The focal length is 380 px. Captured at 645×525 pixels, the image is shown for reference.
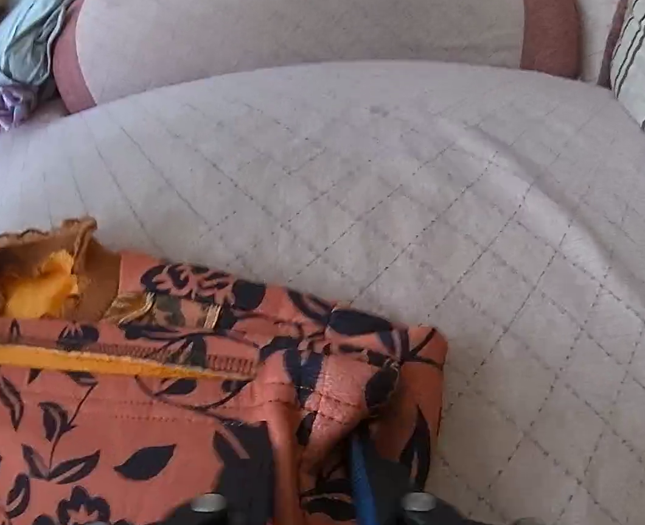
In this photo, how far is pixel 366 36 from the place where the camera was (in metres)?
0.415

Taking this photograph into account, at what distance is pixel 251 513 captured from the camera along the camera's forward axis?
0.068 meters

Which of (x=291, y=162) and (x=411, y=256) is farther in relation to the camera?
(x=291, y=162)

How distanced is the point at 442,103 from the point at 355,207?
17.7 cm

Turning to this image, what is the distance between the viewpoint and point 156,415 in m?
0.135

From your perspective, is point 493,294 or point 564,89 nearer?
point 493,294

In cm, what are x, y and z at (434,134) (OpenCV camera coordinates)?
(8.9, -10.6, 28.2)

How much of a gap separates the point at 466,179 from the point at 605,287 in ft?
0.379

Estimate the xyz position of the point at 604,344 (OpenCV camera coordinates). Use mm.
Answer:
(149, 35, 152)

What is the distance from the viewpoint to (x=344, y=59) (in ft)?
1.412

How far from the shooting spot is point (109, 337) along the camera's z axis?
0.524 ft

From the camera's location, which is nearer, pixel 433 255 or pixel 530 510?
pixel 530 510

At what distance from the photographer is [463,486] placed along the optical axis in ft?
0.395

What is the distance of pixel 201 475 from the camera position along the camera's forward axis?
11.3 centimetres

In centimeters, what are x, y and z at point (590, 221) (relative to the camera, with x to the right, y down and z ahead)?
(18.3, -3.7, 21.0)

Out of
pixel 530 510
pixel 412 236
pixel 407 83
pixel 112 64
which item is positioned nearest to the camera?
pixel 530 510

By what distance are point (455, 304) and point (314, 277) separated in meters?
0.073

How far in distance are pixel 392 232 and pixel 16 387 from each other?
22.8cm

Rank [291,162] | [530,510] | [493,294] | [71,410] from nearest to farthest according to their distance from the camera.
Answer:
1. [530,510]
2. [71,410]
3. [493,294]
4. [291,162]

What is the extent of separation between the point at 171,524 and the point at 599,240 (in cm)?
26.6

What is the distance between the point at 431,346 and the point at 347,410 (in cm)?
5.0

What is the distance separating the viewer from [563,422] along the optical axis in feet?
0.429

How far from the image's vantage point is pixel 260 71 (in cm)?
43.2
